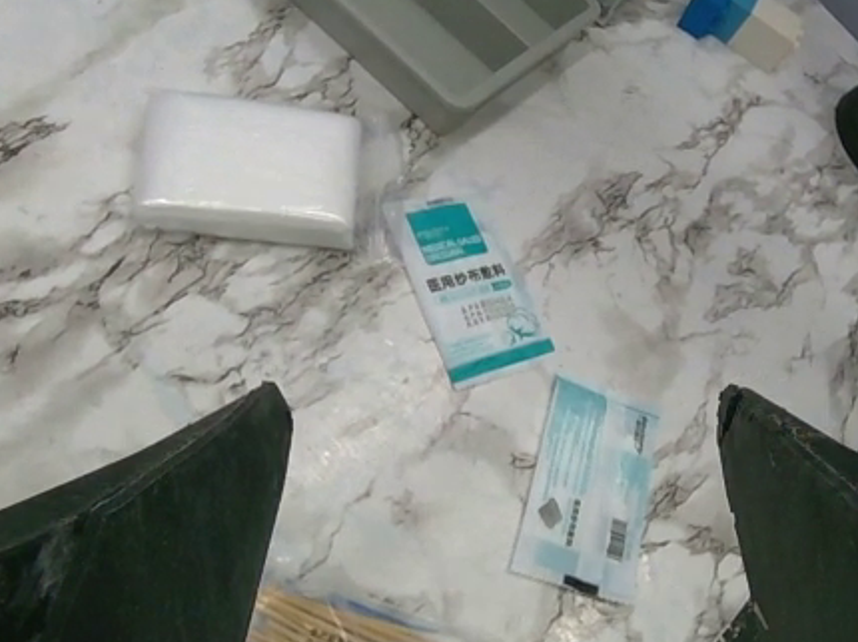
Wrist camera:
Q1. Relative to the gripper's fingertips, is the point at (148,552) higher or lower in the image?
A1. The point at (148,552) is lower in the image.

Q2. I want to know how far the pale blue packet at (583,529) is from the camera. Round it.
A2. That's 36 cm.

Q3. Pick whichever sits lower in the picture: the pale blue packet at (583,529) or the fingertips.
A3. In the picture, the pale blue packet at (583,529) appears lower than the fingertips.

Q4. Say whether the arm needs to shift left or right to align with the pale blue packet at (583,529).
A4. Right, I think.

